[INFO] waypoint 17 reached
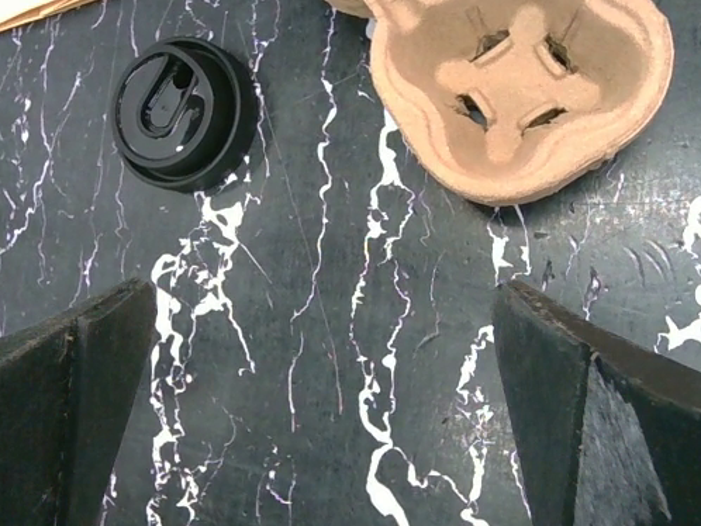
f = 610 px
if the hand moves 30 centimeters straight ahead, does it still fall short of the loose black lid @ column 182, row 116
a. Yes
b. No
b

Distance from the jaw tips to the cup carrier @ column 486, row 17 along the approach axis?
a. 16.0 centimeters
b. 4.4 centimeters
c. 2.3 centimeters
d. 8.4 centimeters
a

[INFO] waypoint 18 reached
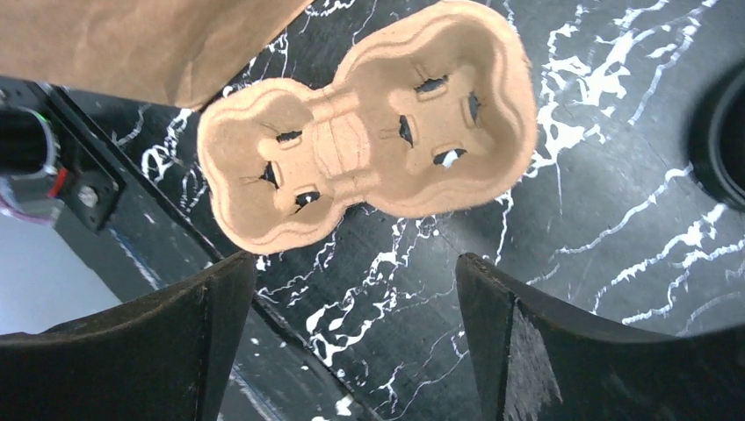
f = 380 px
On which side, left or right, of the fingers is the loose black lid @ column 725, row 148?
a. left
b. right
b

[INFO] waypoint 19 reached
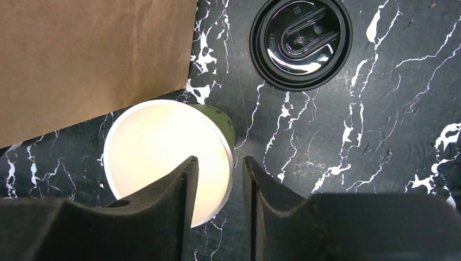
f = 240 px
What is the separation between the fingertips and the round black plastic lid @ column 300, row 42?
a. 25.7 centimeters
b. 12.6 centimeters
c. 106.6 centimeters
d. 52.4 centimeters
b

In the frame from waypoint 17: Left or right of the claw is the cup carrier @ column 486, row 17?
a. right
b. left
a

